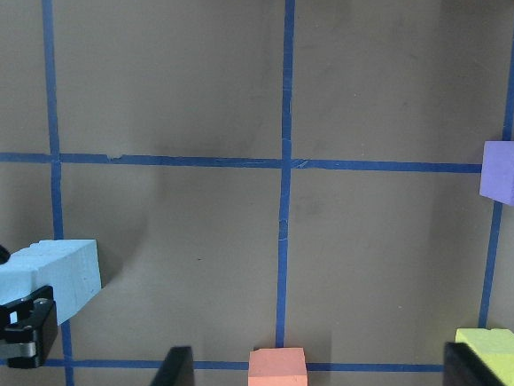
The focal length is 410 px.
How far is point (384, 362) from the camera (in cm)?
48.8
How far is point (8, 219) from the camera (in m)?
0.45
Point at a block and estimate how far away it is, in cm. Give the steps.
Pixel: (276, 369)
Endpoints: (248, 382), (307, 382)
Size in pixels = 307 - 248 = 59 px
Actual size ≈ 6.1 cm
Depth = focal length × actual size / size in pixels = 410 × 6.1 / 59 = 42.4 cm
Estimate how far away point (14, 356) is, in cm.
28.3
